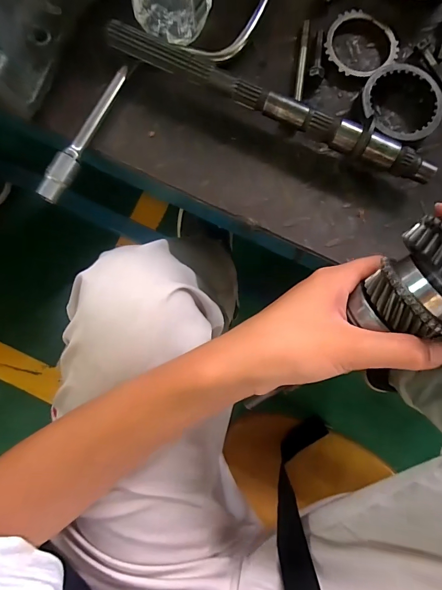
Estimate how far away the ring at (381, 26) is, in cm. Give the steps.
Edge pixels: (324, 42), (398, 42)
Real size across the view ≈ 6.7 cm
Size in the image = 398 − 324 = 74 px
Focal length ≈ 350 px
Depth = focal length × real size / size in the image = 350 × 6.7 / 74 = 31.7 cm
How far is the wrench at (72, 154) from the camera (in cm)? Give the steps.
Edge pixels: (130, 68), (43, 199)
Real size across the view ≈ 12.9 cm
Size in the image = √((130 − 43)² + (199 − 68)²) = 157 px
Depth = focal length × real size / size in the image = 350 × 12.9 / 157 = 28.8 cm
